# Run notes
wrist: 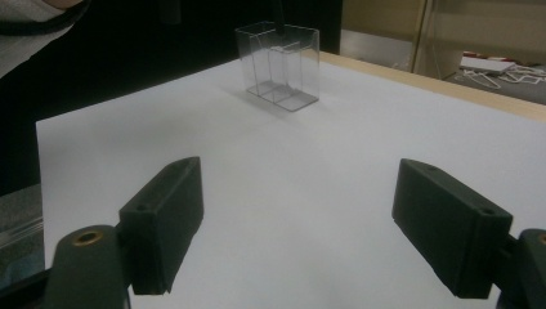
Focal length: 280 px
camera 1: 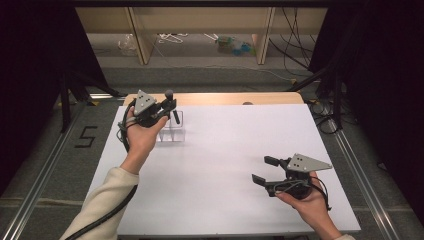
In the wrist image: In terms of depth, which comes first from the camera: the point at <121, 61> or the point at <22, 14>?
Going with the point at <22, 14>.
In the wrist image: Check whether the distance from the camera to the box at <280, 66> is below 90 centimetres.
yes
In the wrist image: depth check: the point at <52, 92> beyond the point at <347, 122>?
yes
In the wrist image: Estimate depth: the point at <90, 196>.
It's 30.3 centimetres away.
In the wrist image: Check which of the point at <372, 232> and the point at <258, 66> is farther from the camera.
That's the point at <258, 66>.
